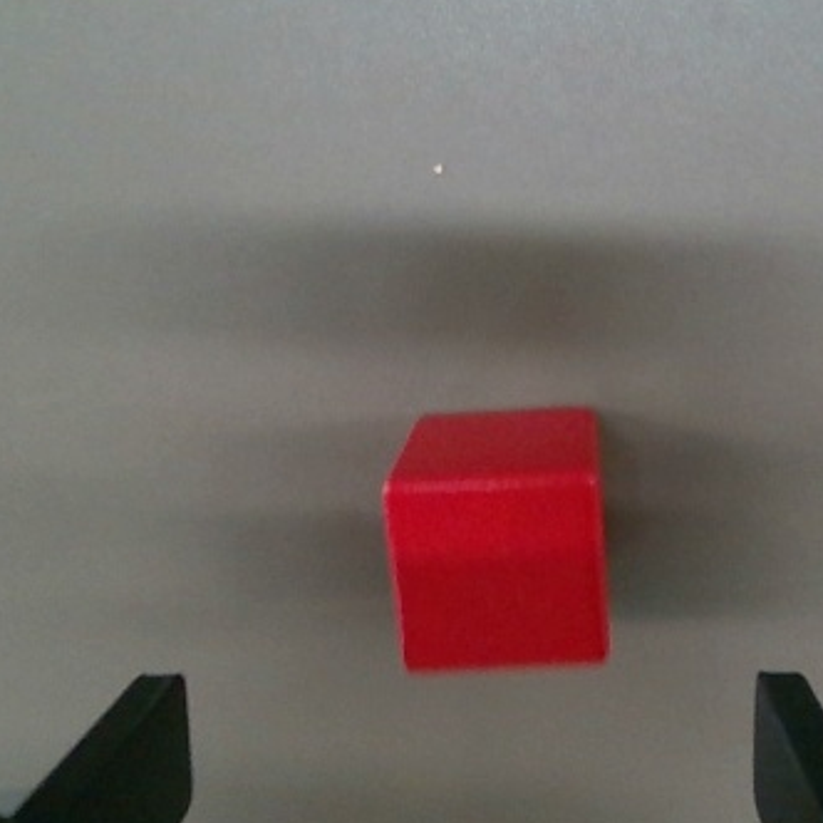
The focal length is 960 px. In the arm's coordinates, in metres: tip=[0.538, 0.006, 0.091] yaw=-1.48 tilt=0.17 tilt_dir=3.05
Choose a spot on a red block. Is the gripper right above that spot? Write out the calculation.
Red block: pixel (489, 494)
Going straight down, the gripper lands at: (495, 540)
Error right in the picture: about -0.001 m
Error up in the picture: about 0.011 m
Picture right, in the arm's axes = (cos(yaw), sin(yaw)) = (cos(-1.48), sin(-1.48)) = (0.091, -0.996)
Picture up, in the arm's axes = (-sin(yaw), cos(yaw)) = (0.996, 0.091)
Move = error right * picture right + error up * picture up = -0.001 * (0.091, -0.996) + 0.011 * (0.996, 0.091) = (0.011, 0.002) m
Goal = tip + move = (0.538, 0.006) + (0.011, 0.002) = (0.549, 0.008) m
Length of the move = sqrt(0.011^2 + 0.002^2) = 0.011 m
Lined up (within 0.02 m)? 0.011 < 0.02, so yes
